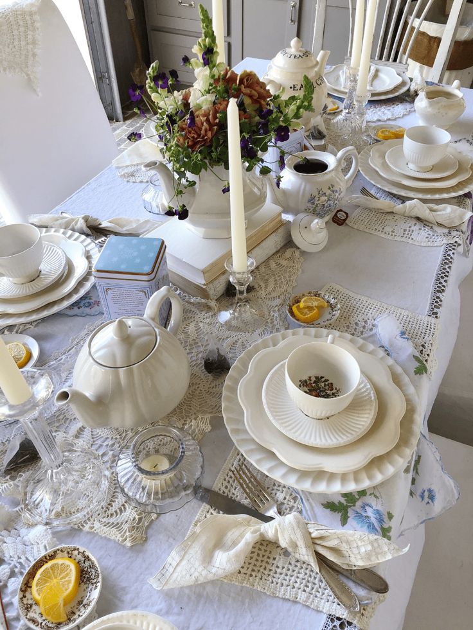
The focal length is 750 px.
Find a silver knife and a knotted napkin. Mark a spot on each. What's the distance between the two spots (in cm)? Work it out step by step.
Silver knife: pixel (241, 508), depth ≈ 90.8 cm
Knotted napkin: pixel (245, 532), depth ≈ 87.7 cm
Offset across the image ≈ 1.9 cm
Depth offset = 90.8 − 87.7 = 3.1 cm
Distance = √(offset across the image² + depth offset²) = √(1.9² + 3.1²) = 3.6 cm
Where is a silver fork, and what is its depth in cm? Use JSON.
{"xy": [272, 510], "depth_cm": 90.6}
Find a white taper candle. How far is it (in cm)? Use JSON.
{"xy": [236, 189], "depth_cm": 98.2}
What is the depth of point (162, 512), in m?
0.905
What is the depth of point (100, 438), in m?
0.993
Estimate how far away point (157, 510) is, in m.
0.904
